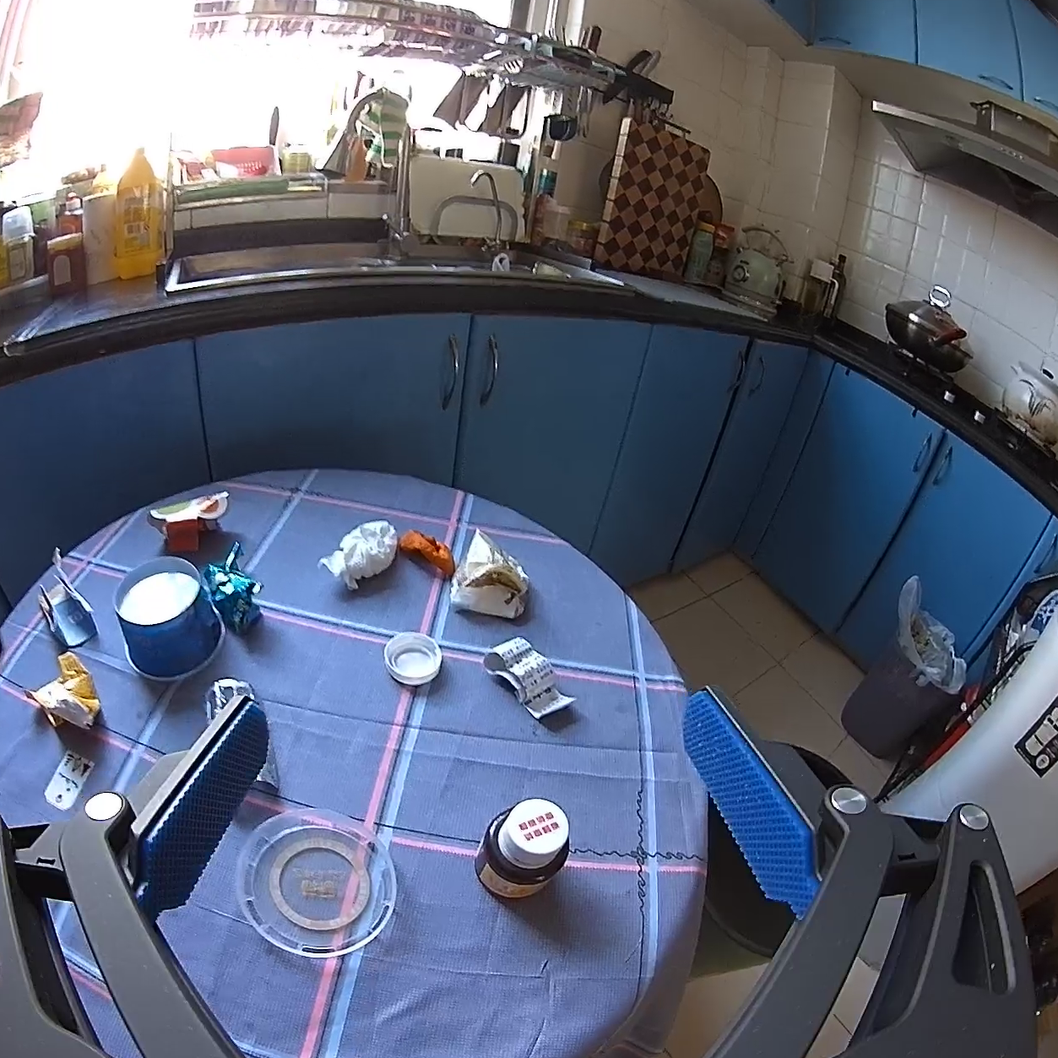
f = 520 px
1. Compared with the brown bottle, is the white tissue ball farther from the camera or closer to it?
farther
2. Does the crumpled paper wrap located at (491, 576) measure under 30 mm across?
no
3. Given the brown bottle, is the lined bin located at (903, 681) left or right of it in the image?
right
